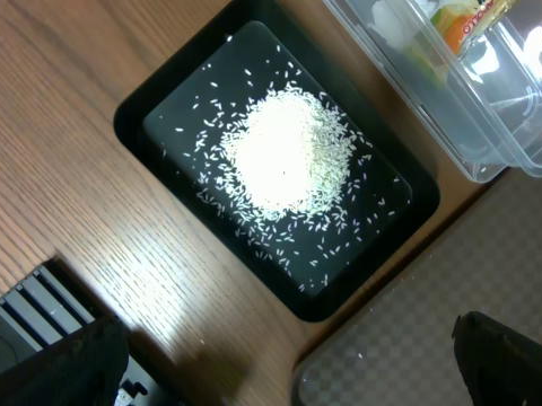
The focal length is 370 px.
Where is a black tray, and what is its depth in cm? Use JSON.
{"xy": [252, 40], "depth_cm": 36.3}
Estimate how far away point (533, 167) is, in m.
0.29
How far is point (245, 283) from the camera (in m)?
0.38
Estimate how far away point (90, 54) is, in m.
0.35
